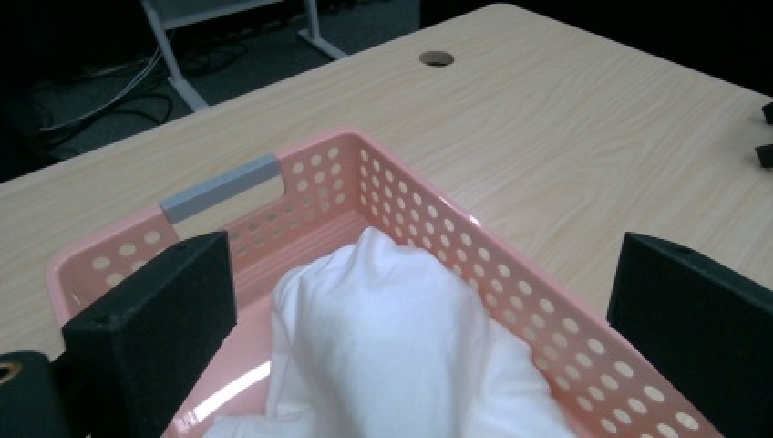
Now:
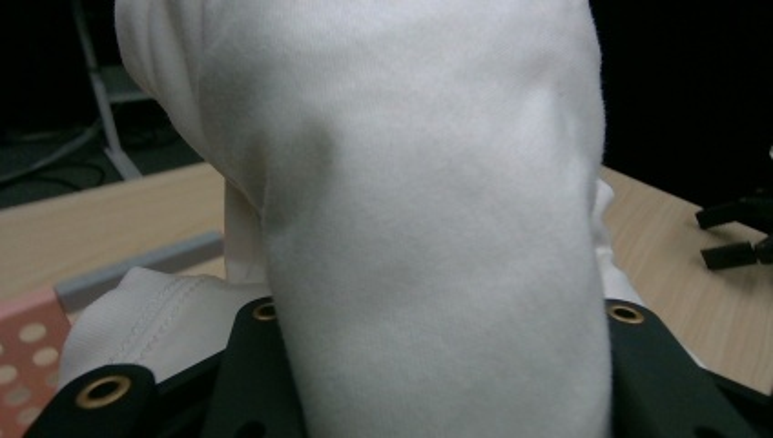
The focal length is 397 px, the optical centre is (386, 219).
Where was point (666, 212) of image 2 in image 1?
[729, 107]
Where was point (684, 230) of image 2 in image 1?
[746, 126]
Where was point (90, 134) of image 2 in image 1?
[153, 63]
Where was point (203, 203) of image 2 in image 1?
[259, 128]
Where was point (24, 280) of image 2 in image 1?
[134, 200]
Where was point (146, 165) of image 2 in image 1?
[207, 90]
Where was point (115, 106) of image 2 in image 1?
[170, 33]
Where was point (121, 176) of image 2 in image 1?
[187, 104]
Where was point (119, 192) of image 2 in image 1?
[189, 123]
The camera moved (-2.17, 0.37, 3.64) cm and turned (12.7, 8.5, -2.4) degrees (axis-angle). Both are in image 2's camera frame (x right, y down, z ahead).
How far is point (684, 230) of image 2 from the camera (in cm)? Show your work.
Same point in image 1: (746, 126)
Lens distortion: small
With the camera's turn undone = (746, 126) rotated by (-12.7, -8.5, 2.4) degrees = (646, 233)
Parallax in x = 646 - 684 = -38 px
Pixels from centre = 646 - 386 = 260 px
Depth = (focal length * move right - pixels from centre * move ahead) / parallax = (397 * (-2.17) - 260 * 3.64) / (-38) = (-861.49 - 946.4) / (-38) = -1807.89 / (-38) = 47.6 cm
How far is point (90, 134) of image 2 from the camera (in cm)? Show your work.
Same point in image 1: (153, 63)
Lens distortion: small
With the camera's turn undone = (153, 63) rotated by (-12.7, -8.5, 2.4) degrees = (90, 137)
Parallax in y = 137 - 134 = 3 px, too small to triangulate
Depth by eye: about 183.3 cm
